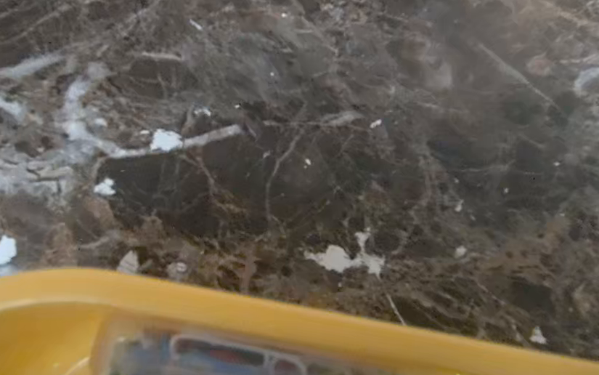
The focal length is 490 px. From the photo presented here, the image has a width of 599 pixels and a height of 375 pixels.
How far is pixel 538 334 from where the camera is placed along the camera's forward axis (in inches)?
6.26

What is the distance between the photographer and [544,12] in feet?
0.588

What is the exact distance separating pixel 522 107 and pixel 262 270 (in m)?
0.103

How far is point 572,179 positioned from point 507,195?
0.024 meters

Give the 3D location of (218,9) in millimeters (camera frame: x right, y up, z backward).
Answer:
(-28, 56, -163)

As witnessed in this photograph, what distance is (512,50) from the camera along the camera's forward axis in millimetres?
175

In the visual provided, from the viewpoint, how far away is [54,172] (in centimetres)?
14.7

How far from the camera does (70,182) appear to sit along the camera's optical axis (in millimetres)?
147

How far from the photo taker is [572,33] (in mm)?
179

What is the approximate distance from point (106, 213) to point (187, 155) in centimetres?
3.0

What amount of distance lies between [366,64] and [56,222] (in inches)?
4.35

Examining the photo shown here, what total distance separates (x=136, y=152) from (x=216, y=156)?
0.025 metres

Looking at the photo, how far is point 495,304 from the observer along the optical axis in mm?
159

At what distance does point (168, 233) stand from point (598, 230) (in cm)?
14.0

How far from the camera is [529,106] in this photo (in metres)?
0.172

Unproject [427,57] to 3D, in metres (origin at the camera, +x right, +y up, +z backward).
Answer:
(0.043, 0.042, -0.170)

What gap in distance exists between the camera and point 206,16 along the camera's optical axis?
16.2 cm

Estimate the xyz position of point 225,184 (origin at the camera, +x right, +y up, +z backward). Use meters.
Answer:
(-0.024, 0.001, -0.153)
